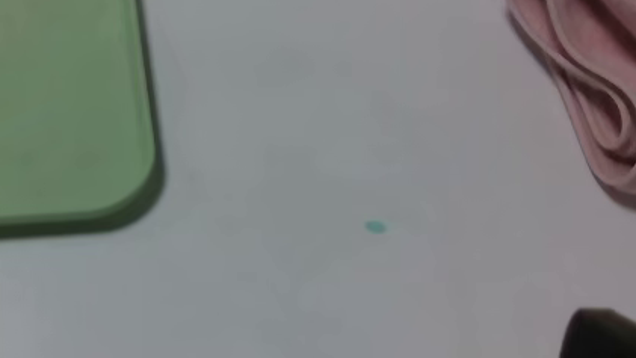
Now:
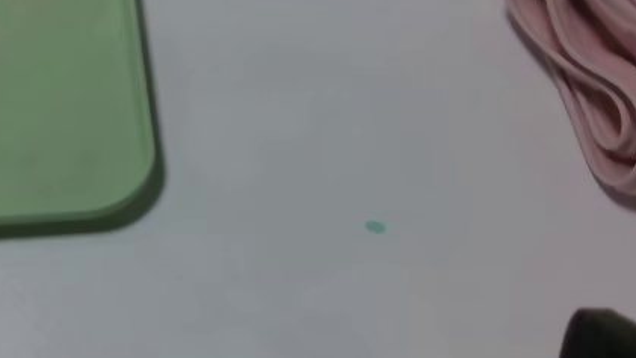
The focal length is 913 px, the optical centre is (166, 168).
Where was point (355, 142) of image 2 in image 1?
[356, 142]
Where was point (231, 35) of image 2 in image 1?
[232, 34]
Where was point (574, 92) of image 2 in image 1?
[574, 92]
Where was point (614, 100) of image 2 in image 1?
[614, 99]
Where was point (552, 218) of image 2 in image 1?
[552, 218]
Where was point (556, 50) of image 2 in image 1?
[556, 50]
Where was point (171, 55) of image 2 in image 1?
[171, 54]
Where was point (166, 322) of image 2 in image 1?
[168, 322]
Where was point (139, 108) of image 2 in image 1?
[140, 107]
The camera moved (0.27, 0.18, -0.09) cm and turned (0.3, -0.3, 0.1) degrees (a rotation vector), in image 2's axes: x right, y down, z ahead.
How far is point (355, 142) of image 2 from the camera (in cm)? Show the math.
In image 1: (356, 142)
Lens distortion: small
Without the rotation = (356, 142) rotated by (-0.3, 0.3, -0.1) degrees = (361, 146)
Parallax in x = 361 − 355 = 6 px, too small to triangulate
Depth ≈ 45.0 cm
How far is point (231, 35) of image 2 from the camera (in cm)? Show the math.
In image 1: (232, 34)
Lens distortion: small
Without the rotation = (232, 34) rotated by (-0.3, 0.3, -0.1) degrees = (237, 39)
Parallax in x = 237 − 231 = 6 px, too small to triangulate
Depth ≈ 48.6 cm
